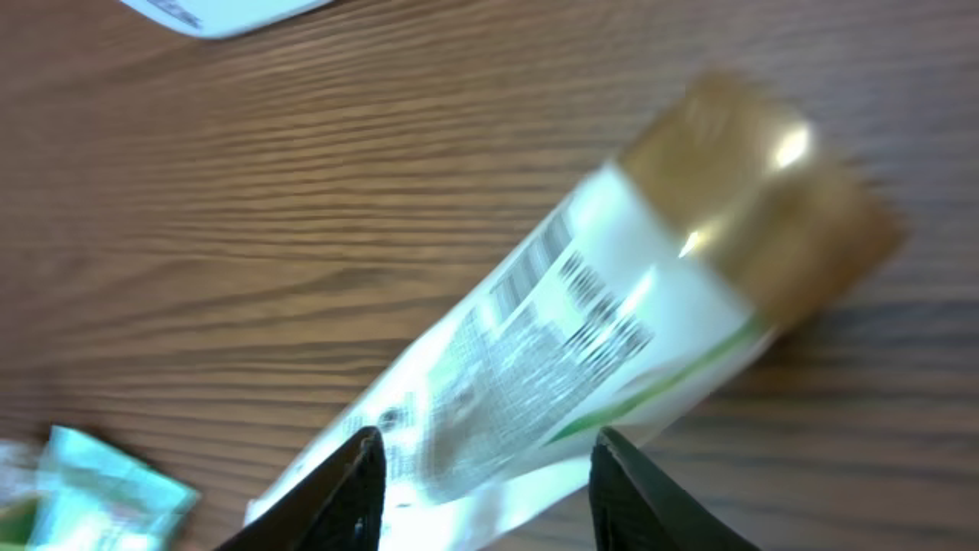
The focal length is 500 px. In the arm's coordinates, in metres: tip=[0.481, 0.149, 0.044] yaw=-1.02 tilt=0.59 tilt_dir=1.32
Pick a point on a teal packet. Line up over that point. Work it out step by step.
Teal packet: pixel (113, 505)
Going straight down, the gripper lands at: (506, 436)
Gap right in the image ≈ -0.195 m
Gap up in the image ≈ -0.068 m
Image right, in the arm's axes = (cos(yaw), sin(yaw)) = (cos(-1.02), sin(-1.02)) = (0.523, -0.852)
Image up, in the arm's axes = (-sin(yaw), cos(yaw)) = (0.852, 0.523)
Move = gap right * image right + gap up * image up = -0.195 * (0.523, -0.852) + (-0.068) * (0.852, 0.523) = (-0.160, 0.131) m
Target = tip + move = (0.481, 0.149) + (-0.160, 0.131) = (0.321, 0.280) m
Distance to move = sqrt((-0.160)^2 + 0.131^2) = 0.207 m
Lined up before the move (within 0.02 m)? 0.207 >= 0.02, so no
